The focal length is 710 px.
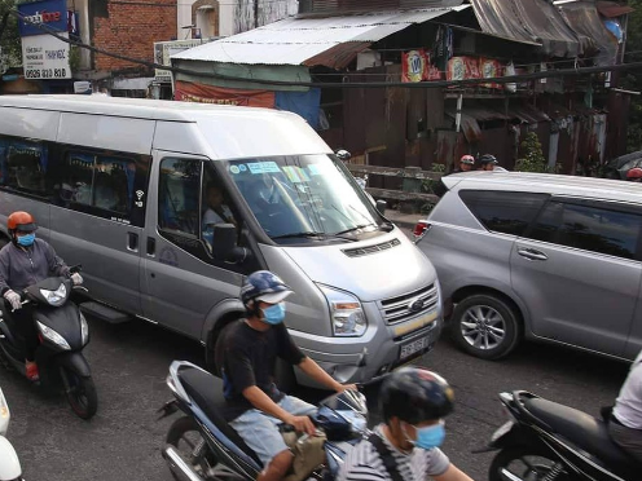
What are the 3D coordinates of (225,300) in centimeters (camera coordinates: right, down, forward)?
(-82, 52, 602)

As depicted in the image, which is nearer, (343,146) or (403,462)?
(403,462)

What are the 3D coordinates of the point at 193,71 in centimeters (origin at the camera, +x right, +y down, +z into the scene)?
(-308, -403, 1695)

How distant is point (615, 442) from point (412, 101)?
1287 centimetres

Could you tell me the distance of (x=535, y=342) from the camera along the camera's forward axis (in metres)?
7.69

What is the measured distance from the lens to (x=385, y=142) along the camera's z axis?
1679cm

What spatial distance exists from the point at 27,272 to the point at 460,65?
11939mm

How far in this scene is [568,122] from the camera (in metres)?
21.5

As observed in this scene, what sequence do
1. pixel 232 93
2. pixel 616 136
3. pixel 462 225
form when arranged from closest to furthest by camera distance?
pixel 462 225 → pixel 232 93 → pixel 616 136

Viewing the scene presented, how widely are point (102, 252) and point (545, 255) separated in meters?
4.23

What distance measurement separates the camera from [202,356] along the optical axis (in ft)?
22.7

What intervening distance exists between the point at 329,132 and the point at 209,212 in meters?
10.4

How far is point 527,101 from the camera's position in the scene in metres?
19.5

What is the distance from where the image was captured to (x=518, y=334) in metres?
7.24

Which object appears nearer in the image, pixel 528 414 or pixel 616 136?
pixel 528 414

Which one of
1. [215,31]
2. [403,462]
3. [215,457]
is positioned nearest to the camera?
[403,462]

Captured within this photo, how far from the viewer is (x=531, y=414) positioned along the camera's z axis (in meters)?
4.41

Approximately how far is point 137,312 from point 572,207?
13.6ft

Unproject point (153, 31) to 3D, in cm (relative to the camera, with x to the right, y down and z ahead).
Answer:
(-673, -835, 2811)

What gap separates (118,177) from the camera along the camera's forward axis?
694cm

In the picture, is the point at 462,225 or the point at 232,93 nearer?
the point at 462,225

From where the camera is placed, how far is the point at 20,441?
201 inches

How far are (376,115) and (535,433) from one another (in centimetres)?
1278
